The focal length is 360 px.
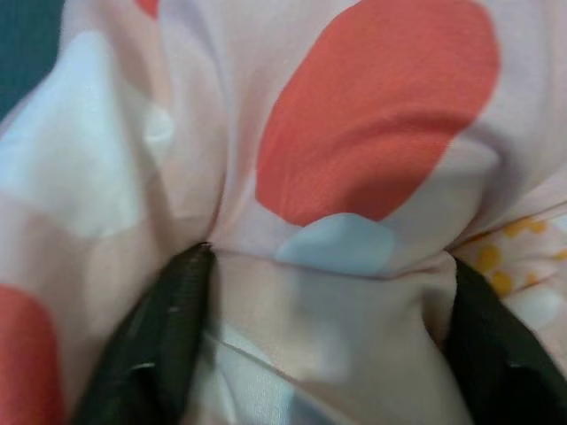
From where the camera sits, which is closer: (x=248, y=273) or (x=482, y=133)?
(x=482, y=133)

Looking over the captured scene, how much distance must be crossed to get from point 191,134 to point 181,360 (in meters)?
0.052

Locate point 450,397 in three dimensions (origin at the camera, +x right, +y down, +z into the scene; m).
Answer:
(0.037, 0.041, 0.079)

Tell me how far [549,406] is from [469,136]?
0.167 ft

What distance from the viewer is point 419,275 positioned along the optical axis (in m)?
0.083

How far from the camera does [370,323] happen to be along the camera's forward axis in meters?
0.080

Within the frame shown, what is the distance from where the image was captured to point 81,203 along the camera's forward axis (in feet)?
0.255

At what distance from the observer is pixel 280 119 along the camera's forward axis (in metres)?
0.081

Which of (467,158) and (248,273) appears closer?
(467,158)

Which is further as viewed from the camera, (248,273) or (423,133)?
(248,273)

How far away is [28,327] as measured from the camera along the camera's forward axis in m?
0.068

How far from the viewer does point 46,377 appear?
0.227ft

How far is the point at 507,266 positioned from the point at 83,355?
0.111 meters

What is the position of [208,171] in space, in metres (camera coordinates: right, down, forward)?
(-0.019, -0.009, 0.091)

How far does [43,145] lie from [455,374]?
0.106 meters

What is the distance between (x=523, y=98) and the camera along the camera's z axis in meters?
0.068

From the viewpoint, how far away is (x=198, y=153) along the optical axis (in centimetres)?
8.9

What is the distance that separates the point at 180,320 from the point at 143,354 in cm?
1.3

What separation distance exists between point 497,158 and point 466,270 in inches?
1.09

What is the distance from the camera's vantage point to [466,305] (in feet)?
0.267

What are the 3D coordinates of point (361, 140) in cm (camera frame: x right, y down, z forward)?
(1.6, -1.4, 7.3)
